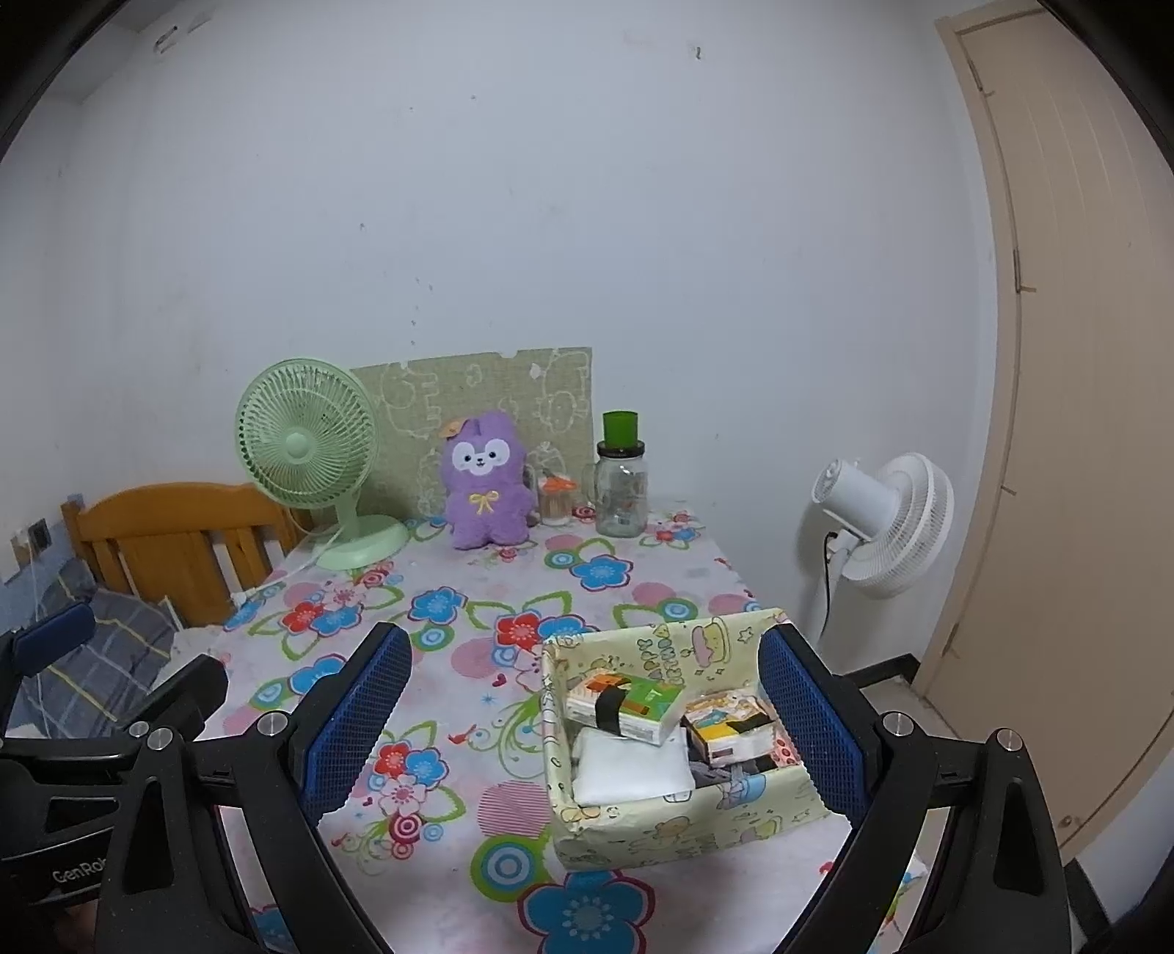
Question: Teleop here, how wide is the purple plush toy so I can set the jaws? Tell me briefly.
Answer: Something like 12.5 centimetres.

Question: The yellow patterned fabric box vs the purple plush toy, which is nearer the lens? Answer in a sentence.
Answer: That would be the yellow patterned fabric box.

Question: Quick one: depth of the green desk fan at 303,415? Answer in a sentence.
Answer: The depth is 50.2 centimetres.

